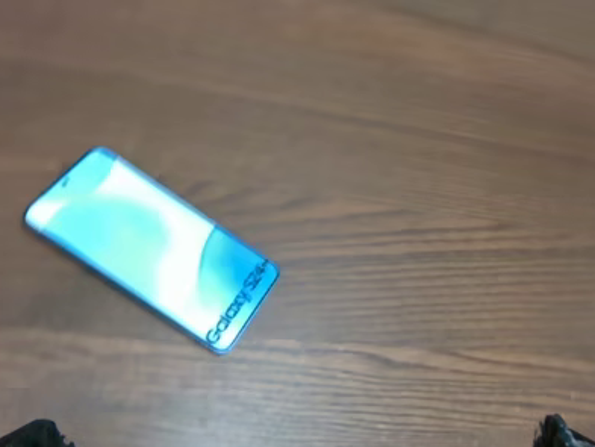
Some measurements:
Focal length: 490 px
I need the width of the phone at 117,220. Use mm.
About 74 mm.
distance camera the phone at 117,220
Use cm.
The depth is 32.5 cm.
